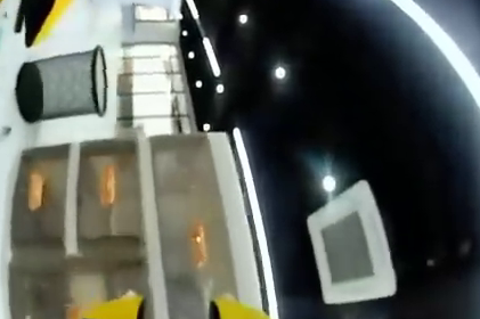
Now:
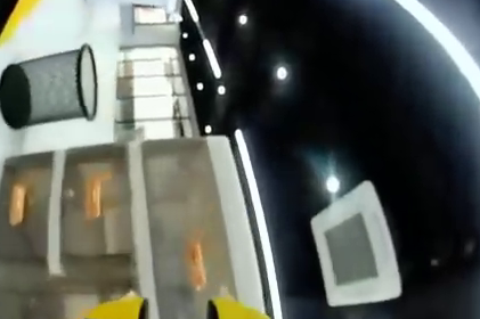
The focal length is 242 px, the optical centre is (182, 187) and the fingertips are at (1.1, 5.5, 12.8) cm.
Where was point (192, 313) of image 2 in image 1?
[195, 300]
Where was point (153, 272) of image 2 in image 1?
[161, 260]
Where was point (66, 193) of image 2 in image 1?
[81, 182]
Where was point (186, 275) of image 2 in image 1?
[190, 263]
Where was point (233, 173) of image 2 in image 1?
[232, 170]
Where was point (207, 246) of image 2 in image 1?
[209, 238]
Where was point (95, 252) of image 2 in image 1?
[106, 237]
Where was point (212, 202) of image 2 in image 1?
[214, 196]
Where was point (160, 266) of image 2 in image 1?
[166, 254]
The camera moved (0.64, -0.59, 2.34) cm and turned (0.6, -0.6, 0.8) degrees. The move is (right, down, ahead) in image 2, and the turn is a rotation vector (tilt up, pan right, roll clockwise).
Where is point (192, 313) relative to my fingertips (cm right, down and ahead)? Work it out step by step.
Same point in image 1: (195, 300)
Lens distortion: too large to triangulate
Estimated depth ≈ 15.8 cm
Right of the camera ≈ 0.7 cm
Down from the camera ≈ 9.1 cm
Offset = (right, down, depth) − fingertips = (0.7, 9.1, 15.8) − (1.1, 5.5, 12.8) = (-0.4, 3.6, 3.0) cm
Is that point where the fingertips would close? no
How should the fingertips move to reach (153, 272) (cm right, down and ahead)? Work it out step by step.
Same point in image 1: (161, 260)
Lens distortion: too large to triangulate
Estimated depth ≈ 16.7 cm
Right of the camera ≈ -2.1 cm
Down from the camera ≈ 6.2 cm
Offset = (right, down, depth) − fingertips = (-2.1, 6.2, 16.7) − (1.1, 5.5, 12.8) = (-3.2, 0.7, 3.9) cm
Is that point where the fingertips would close? no
